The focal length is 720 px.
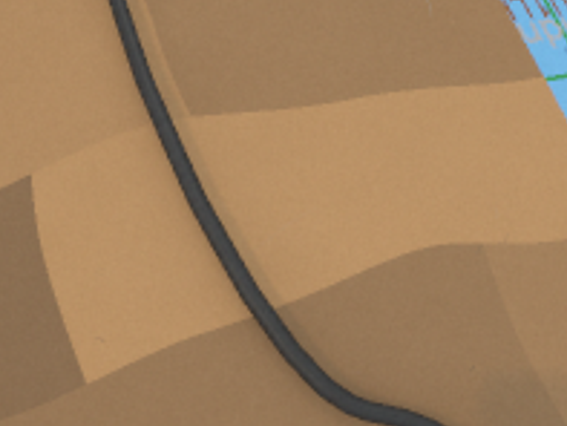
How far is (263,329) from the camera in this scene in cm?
17.5

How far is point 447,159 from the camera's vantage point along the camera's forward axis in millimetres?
205

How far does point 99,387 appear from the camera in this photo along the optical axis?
16.7cm

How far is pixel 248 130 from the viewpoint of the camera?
201 mm

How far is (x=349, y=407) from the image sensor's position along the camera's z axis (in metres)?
0.167
